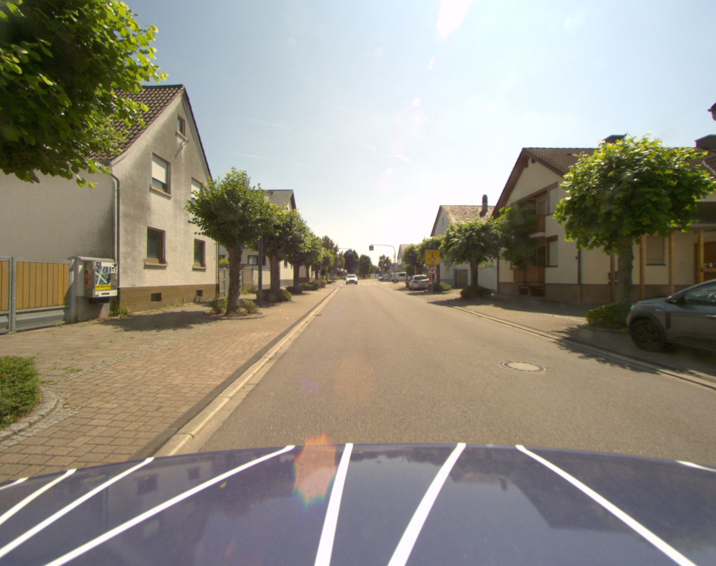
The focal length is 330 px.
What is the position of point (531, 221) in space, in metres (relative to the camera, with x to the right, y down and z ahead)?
(9.70, -3.47, 18.77)

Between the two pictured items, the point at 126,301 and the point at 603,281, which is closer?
the point at 126,301

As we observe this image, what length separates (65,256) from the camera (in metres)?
10.0

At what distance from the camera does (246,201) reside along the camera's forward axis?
10794 mm

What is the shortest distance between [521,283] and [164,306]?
1920cm

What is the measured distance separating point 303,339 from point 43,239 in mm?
8789

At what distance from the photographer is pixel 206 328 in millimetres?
9783

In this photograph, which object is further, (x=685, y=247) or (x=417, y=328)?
(x=685, y=247)

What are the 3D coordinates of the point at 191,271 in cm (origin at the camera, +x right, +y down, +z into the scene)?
(-769, -55, 1514)

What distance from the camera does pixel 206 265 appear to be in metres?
16.6

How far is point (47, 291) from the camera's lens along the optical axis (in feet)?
26.3

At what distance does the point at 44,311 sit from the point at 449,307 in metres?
16.5

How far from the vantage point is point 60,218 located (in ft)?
32.7

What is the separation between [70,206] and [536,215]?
71.0 feet

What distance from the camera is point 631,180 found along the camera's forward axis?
7.77 m

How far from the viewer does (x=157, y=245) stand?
42.6 ft

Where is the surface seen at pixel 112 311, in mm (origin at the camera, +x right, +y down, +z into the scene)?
(-7646, 870, 10172)

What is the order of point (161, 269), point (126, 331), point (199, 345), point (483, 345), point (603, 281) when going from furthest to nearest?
1. point (603, 281)
2. point (161, 269)
3. point (126, 331)
4. point (483, 345)
5. point (199, 345)

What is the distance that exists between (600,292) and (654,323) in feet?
34.2

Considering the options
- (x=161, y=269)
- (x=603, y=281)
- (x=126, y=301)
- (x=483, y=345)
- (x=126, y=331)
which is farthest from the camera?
(x=603, y=281)

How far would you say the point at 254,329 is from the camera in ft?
32.4

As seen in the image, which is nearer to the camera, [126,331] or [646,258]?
[126,331]

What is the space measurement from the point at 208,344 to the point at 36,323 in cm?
418
